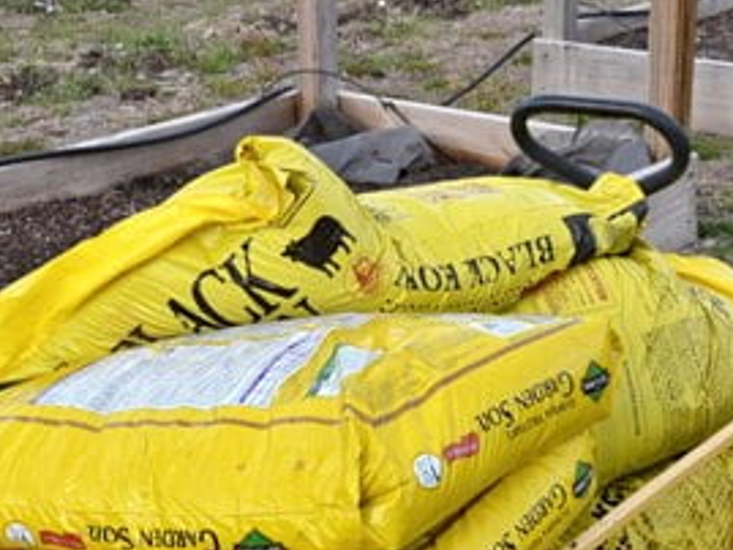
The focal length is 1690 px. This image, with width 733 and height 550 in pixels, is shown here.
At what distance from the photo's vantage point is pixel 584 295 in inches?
121

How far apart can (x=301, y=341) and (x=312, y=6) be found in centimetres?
434

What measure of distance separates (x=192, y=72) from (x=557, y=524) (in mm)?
6742

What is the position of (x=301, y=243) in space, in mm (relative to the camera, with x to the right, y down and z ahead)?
(-106, -51, 2761)

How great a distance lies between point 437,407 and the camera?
2.12 m

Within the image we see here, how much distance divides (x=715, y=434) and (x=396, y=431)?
94 centimetres

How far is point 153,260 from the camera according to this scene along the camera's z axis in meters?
2.68

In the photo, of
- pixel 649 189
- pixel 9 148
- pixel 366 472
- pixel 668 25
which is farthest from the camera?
pixel 9 148

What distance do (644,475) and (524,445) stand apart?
731 mm

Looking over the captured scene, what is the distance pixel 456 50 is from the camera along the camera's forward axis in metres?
9.28

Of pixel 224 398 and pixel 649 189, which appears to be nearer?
pixel 224 398

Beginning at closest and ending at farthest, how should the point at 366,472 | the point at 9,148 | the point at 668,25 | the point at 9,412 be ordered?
the point at 366,472 → the point at 9,412 → the point at 668,25 → the point at 9,148

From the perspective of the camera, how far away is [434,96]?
26.9ft

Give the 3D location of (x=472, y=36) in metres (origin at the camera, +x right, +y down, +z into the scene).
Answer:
(0.60, -1.35, 9.61)

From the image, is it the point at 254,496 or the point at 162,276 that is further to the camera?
the point at 162,276

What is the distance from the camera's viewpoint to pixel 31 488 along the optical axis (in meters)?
2.25

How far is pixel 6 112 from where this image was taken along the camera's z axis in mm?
7966

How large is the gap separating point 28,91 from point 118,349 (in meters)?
5.87

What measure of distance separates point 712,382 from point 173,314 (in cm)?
99

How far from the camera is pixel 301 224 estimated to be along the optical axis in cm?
277

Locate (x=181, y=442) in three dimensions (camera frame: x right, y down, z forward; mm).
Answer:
(-237, 215, 2172)

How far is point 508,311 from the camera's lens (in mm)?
3035
